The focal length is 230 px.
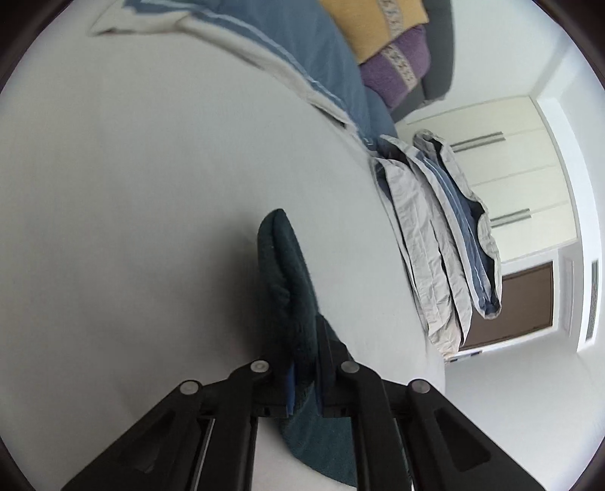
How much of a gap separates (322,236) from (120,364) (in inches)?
8.46

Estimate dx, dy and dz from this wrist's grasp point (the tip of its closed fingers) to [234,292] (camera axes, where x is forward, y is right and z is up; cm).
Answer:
(0.4, -4.1, 1.5)

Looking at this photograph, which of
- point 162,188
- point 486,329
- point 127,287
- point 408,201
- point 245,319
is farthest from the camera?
point 486,329

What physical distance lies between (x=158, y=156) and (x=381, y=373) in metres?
0.36

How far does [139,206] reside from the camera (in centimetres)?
9.5

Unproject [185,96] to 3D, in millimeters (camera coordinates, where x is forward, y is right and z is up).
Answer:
(127, -90, 127)

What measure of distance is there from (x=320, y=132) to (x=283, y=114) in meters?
0.11

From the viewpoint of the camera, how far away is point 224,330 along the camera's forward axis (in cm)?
12.1

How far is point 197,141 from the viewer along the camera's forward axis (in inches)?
5.21

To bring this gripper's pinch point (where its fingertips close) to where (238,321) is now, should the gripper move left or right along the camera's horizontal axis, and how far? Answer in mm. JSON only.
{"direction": "left", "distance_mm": 38}

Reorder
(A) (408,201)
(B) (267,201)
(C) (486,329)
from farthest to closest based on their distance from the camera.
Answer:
1. (C) (486,329)
2. (A) (408,201)
3. (B) (267,201)

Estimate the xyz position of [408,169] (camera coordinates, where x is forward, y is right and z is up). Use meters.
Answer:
(0.580, 0.304, 0.265)

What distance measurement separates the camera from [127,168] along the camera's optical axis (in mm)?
90

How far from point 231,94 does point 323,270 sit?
7.88 inches

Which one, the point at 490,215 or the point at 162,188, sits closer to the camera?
the point at 162,188

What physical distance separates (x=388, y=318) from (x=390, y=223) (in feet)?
0.99

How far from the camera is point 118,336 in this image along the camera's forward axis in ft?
0.23

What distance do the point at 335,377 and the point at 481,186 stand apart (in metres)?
2.50

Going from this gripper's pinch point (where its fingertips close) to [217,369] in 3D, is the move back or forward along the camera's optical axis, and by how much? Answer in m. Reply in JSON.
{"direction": "back", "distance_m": 0.022}

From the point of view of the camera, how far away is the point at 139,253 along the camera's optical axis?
0.09 meters

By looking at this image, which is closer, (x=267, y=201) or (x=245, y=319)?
(x=245, y=319)

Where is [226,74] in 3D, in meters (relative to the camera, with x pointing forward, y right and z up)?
(0.171, -0.079, 0.191)

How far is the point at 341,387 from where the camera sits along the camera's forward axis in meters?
0.07

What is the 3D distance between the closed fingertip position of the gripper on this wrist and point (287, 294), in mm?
37

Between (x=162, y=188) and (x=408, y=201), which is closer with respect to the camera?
(x=162, y=188)

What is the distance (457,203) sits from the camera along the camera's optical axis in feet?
2.02

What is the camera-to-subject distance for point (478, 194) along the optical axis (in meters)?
1.72
